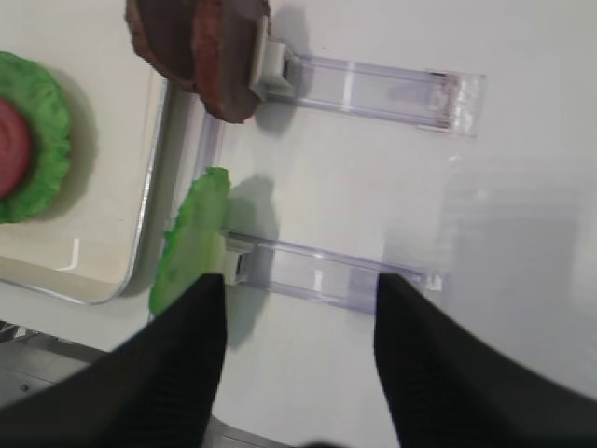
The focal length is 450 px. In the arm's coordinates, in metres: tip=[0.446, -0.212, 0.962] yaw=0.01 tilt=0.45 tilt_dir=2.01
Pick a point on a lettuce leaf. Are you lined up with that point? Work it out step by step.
Lettuce leaf: pixel (196, 243)
Going straight down, the gripper lands at: (351, 256)
Offset right in the image ≈ -0.075 m
Offset up in the image ≈ 0.011 m
Image right, in the arm's axes = (cos(yaw), sin(yaw)) = (cos(0.01), sin(0.01)) = (1.000, 0.010)
Image up, in the arm's axes = (-sin(yaw), cos(yaw)) = (-0.010, 1.000)
Move = offset right × image right + offset up × image up = -0.075 × (1.000, 0.010) + 0.011 × (-0.010, 1.000) = (-0.075, 0.010) m
New position = tip + move = (0.446, -0.212) + (-0.075, 0.010) = (0.371, -0.202) m
Length of the move = √((-0.075)² + 0.010²) = 0.076 m
Lined up (within 0.02 m)? 0.076 ≥ 0.02, so no
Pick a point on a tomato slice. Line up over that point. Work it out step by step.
Tomato slice: pixel (15, 139)
Going straight down, the gripper lands at: (351, 256)
Offset right in the image ≈ -0.219 m
Offset up in the image ≈ 0.076 m
Image right, in the arm's axes = (cos(yaw), sin(yaw)) = (cos(0.01), sin(0.01)) = (1.000, 0.010)
Image up, in the arm's axes = (-sin(yaw), cos(yaw)) = (-0.010, 1.000)
Move = offset right × image right + offset up × image up = -0.219 × (1.000, 0.010) + 0.076 × (-0.010, 1.000) = (-0.220, 0.074) m
New position = tip + move = (0.446, -0.212) + (-0.220, 0.074) = (0.226, -0.138) m
Length of the move = √((-0.220)² + 0.074²) = 0.232 m
Lined up before moving (within 0.02 m)? 0.232 ≥ 0.02, so no
